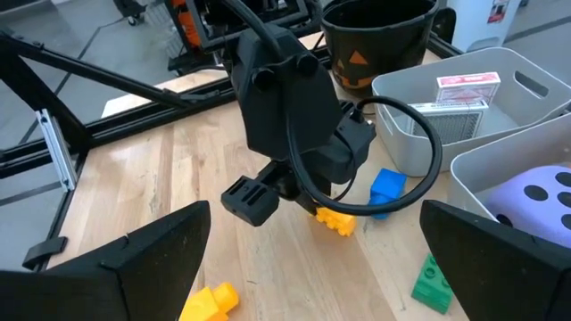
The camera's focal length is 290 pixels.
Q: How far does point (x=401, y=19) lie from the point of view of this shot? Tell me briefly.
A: Approximately 49.5 centimeters.
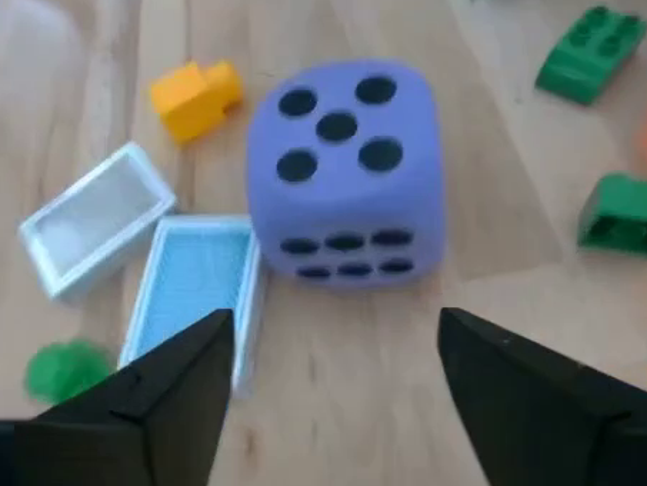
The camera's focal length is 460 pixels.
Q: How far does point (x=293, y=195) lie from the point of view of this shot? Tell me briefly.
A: Approximately 17.5 centimeters.
